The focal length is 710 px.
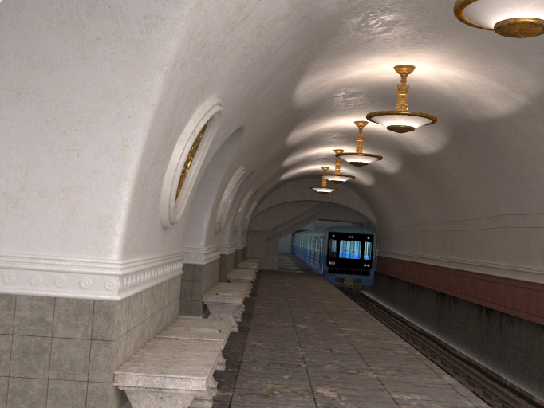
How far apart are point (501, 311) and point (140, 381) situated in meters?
10.6

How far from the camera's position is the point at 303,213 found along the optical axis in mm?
30858

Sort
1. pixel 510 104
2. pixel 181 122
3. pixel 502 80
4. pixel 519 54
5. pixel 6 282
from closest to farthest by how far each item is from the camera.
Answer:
pixel 6 282 < pixel 181 122 < pixel 519 54 < pixel 502 80 < pixel 510 104

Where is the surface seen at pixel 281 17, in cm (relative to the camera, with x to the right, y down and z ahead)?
(8, -157, 595)

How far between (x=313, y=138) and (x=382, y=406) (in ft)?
35.7

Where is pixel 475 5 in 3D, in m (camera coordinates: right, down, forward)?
(1.47, -1.45, 5.09)

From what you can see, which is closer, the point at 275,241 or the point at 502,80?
the point at 502,80

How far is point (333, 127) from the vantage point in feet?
51.2

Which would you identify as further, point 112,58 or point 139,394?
point 139,394

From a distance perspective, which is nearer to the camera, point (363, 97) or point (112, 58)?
point (112, 58)

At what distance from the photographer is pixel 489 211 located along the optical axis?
14.2 metres

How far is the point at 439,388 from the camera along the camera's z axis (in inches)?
287

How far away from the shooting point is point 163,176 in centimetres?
568

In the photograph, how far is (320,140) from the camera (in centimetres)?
1744

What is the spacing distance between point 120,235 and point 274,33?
257cm

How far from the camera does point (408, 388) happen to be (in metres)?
7.19

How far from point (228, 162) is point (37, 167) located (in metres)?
5.73

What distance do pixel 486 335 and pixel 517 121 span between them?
605 cm

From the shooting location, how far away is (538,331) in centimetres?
1208

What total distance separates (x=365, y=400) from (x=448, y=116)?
704 centimetres

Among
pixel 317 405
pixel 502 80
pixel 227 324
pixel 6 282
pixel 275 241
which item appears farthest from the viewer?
pixel 275 241

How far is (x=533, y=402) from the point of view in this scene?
11483 mm

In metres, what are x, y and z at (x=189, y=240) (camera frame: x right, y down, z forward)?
(-1.23, 0.54, 10.63)
